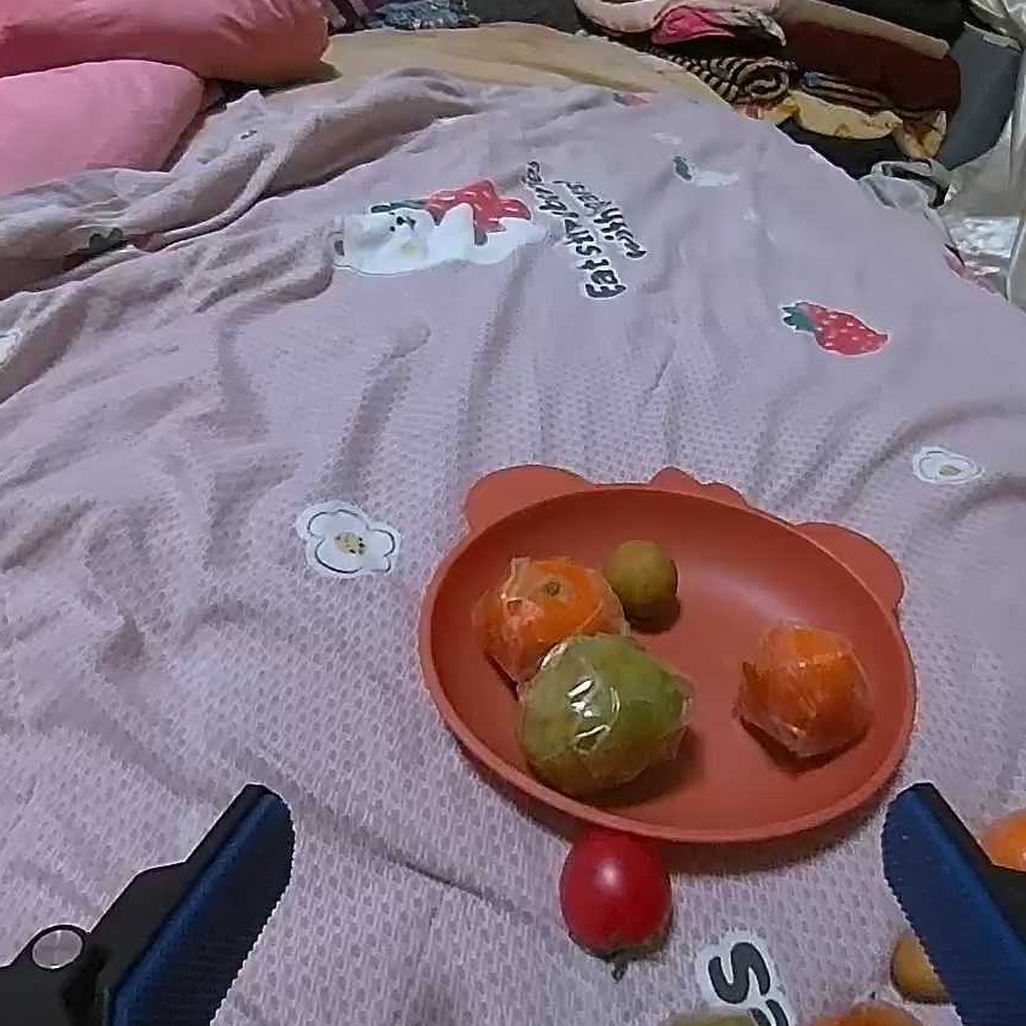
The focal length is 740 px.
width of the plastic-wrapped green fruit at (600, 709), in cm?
about 4 centimetres
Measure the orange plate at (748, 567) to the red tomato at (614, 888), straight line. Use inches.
about 5 inches
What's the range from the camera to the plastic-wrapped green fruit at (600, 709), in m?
about 0.19 metres
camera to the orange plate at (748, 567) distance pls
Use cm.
about 27 centimetres
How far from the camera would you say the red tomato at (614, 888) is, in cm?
about 17 centimetres
